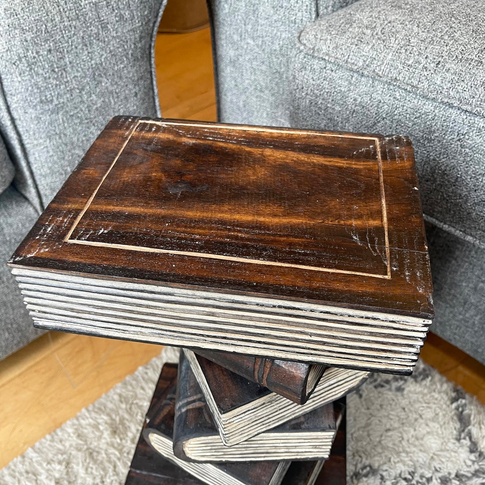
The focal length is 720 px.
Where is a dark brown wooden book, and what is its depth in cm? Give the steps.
Location: (236, 244)
Endpoints: (30, 233), (426, 256)
Size in pixels = √((426 - 30)² + (256 - 233)²) = 397 px
Actual size ≈ 29.5 cm
Depth = focal length · actual size / size in pixels = 720 · 29.5 / 397 = 53.5 cm
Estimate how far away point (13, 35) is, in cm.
75.3
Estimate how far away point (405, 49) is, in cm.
73.7
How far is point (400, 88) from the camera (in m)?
0.743
